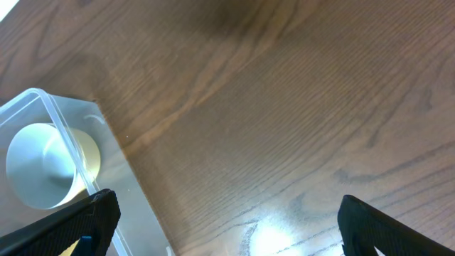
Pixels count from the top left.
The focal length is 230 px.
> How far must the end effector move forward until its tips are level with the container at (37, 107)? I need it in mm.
211 mm
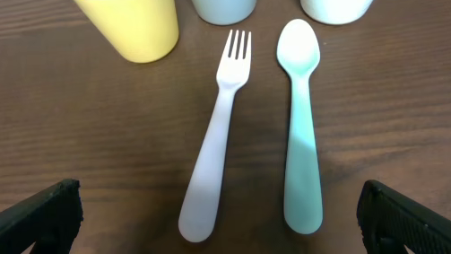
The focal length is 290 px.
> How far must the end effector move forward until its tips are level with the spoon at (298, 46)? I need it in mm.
160 mm
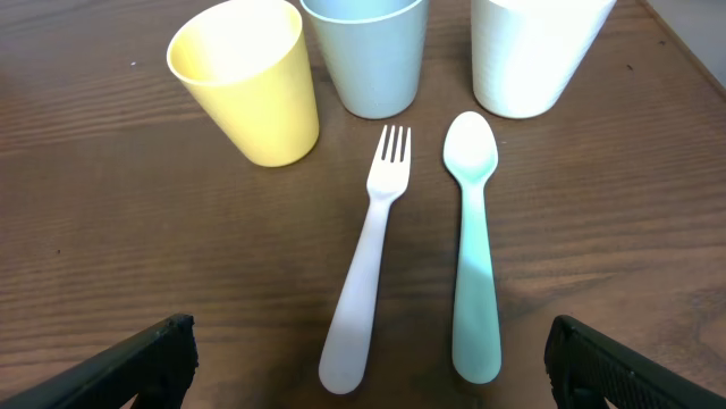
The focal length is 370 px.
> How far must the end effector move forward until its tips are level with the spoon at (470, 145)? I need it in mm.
160 mm
